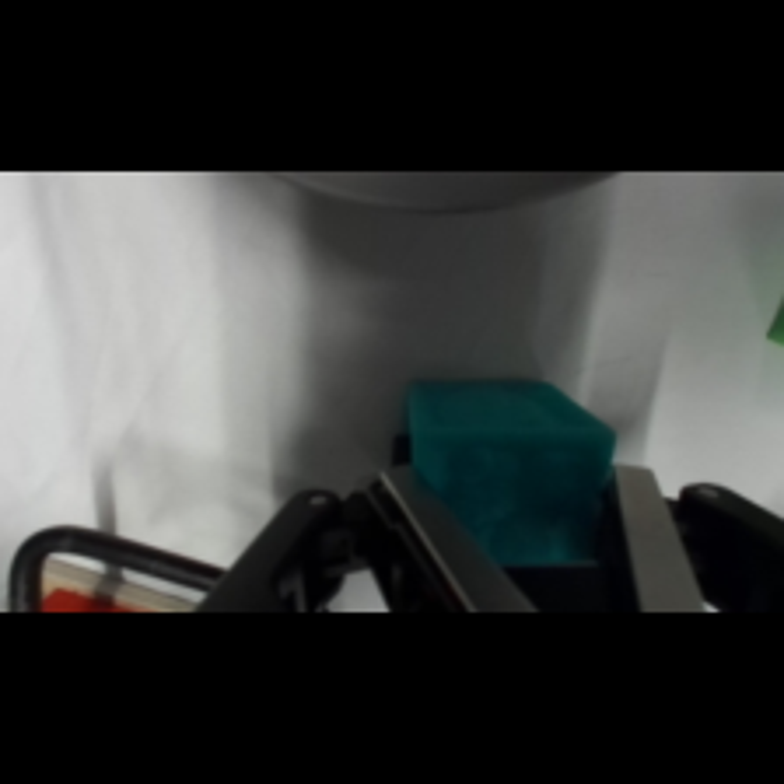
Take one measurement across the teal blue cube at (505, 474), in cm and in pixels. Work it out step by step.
Actual size ≈ 5.1 cm
Edges: (418, 474), (610, 474)
Size in pixels = 610 − 418 = 192 px
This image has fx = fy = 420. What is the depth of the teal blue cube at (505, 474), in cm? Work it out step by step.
Distance = focal length × actual size ÷ size in pixels = 420 × 5.1 ÷ 192 = 11.2 cm
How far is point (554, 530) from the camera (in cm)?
11.5
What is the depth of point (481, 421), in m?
0.118
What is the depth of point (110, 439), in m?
0.166
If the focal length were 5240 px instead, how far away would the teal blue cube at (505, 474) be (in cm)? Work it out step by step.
Distance = focal length × actual size ÷ size in pixels = 5240 × 5.1 ÷ 192 = 139.2 cm
